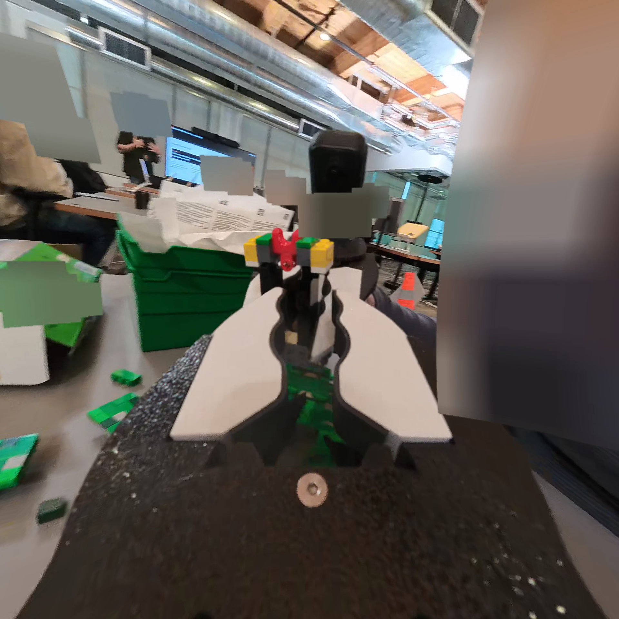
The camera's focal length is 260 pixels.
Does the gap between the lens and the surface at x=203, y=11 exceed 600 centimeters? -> no
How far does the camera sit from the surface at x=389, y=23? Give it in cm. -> 230.6
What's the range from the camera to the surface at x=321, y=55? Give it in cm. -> 436.9
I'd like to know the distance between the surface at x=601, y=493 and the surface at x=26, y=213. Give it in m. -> 2.228
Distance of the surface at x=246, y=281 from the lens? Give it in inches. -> 12.9
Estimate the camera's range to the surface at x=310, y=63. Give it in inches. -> 155.7
